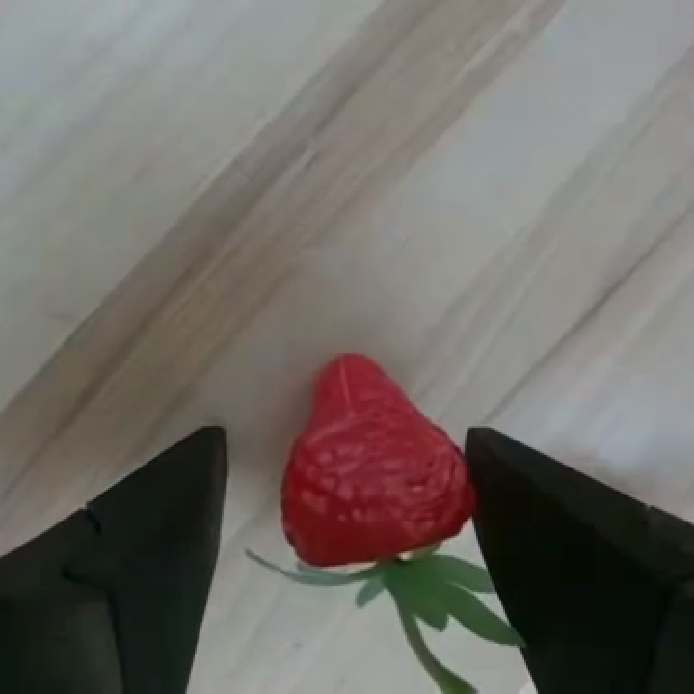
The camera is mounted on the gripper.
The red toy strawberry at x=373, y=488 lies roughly 0.019m from the fingertips.
